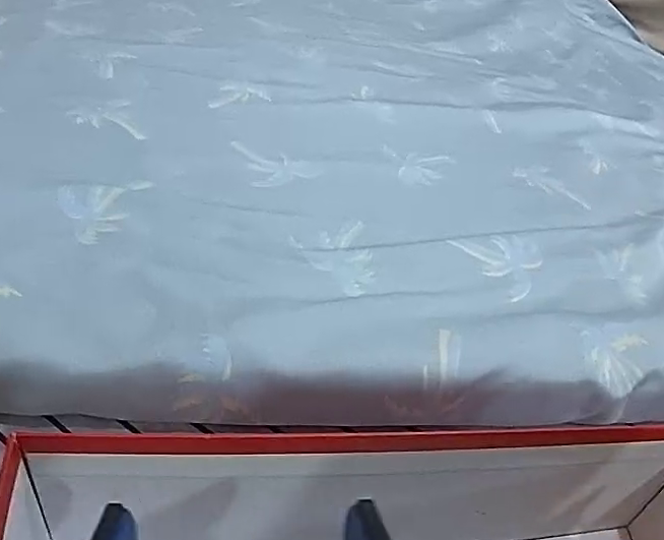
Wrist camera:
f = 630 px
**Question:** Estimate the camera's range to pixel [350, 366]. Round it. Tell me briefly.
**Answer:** Depth: 9 inches.

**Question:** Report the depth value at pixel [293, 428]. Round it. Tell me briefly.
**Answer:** Roughly 8 inches from the viewpoint.

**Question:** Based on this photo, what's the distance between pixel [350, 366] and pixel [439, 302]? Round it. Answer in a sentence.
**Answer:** They're about 2 inches apart.

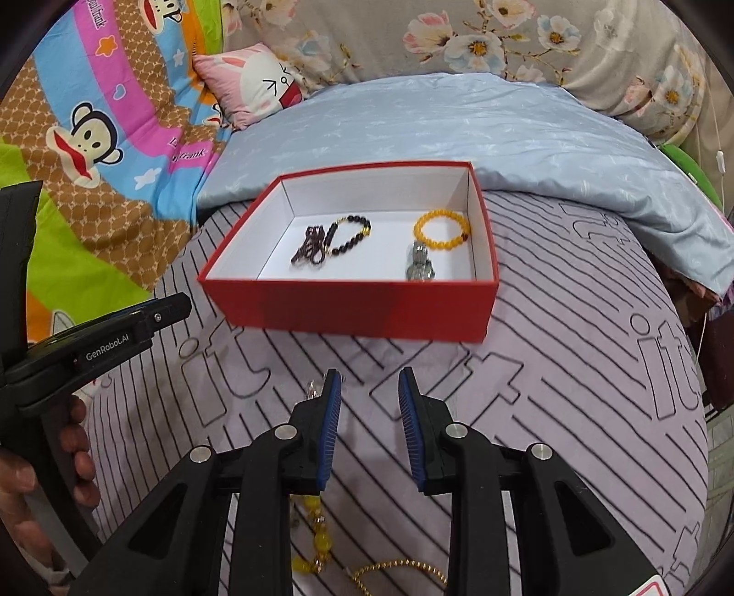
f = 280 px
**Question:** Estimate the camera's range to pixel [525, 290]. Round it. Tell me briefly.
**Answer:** Depth: 9 inches.

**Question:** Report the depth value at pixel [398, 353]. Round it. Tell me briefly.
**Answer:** Roughly 8 inches from the viewpoint.

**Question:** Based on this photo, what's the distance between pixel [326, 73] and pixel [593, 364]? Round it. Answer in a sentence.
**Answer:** They're about 47 inches apart.

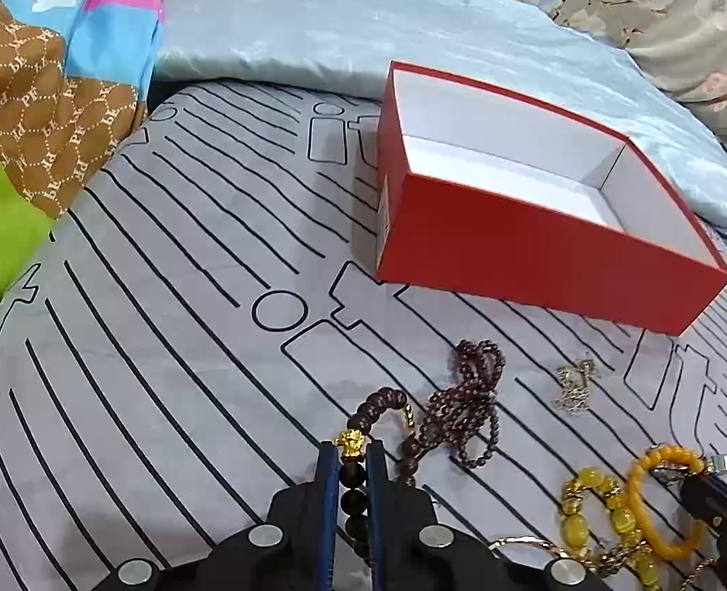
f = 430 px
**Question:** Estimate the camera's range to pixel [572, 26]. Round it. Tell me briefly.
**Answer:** Depth: 36 inches.

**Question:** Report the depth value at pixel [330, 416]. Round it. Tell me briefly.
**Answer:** Roughly 7 inches from the viewpoint.

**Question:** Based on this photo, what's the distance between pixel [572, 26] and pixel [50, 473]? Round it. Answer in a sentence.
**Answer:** They're about 54 inches apart.

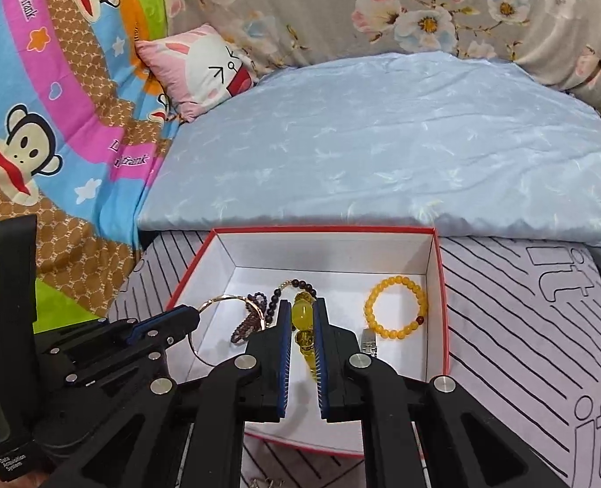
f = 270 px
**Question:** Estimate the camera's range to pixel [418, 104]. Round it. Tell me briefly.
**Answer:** Depth: 19 inches.

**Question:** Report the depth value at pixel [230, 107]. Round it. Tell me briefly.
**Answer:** Roughly 29 inches from the viewpoint.

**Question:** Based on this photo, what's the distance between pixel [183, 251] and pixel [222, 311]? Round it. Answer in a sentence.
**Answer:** They're about 5 inches apart.

